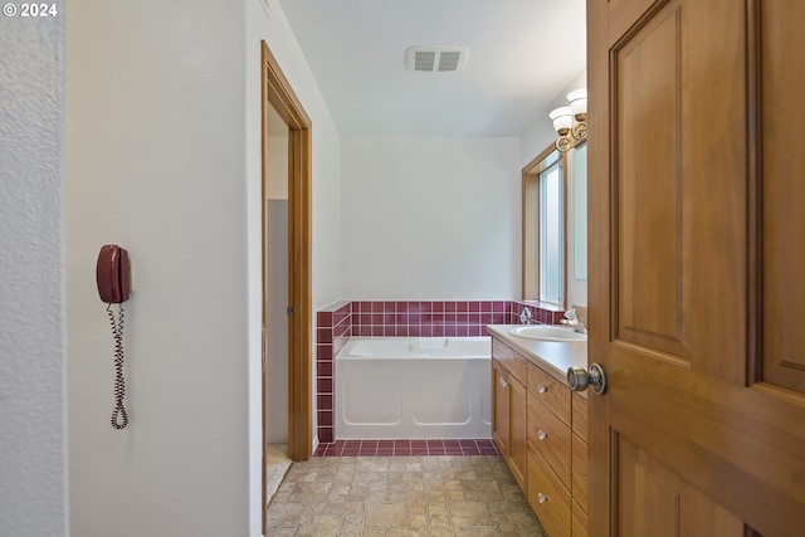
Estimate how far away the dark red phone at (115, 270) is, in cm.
140.0
